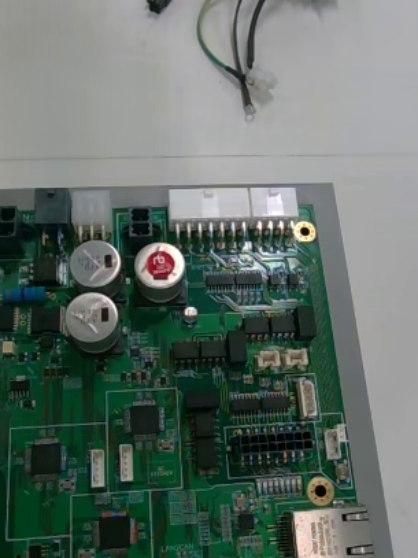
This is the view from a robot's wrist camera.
Operator: how far away is the green circuit board at pixel (x=163, y=440) from the camera in this shot
A rough figure will do. Don't use digits.
Robot: eighteen centimetres
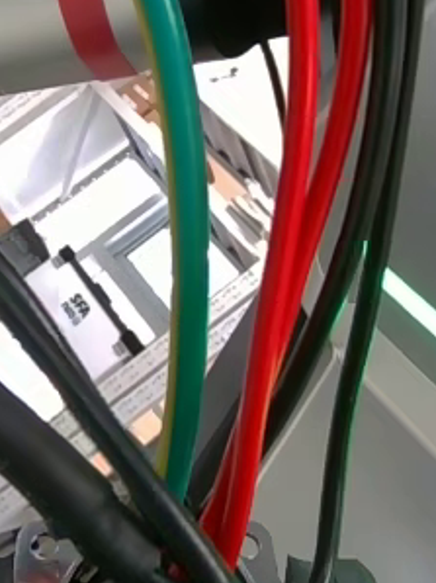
Operator: how far away is the spot at pixel (x=429, y=419) from the camera in this shot
A rough figure will do. Don't use digits.
Robot: fifteen centimetres
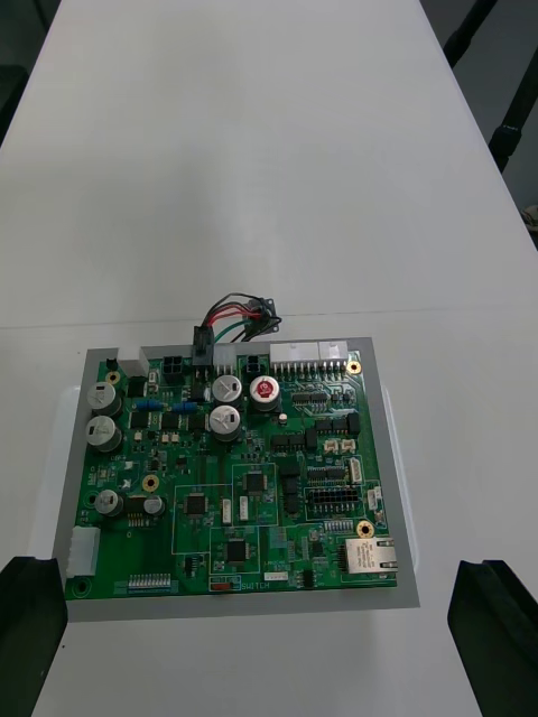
Operator: how far away is the plug at pixel (x=203, y=341) from the camera in this shot
A rough figure will do. Don't use digits.
Robot: twenty-eight centimetres
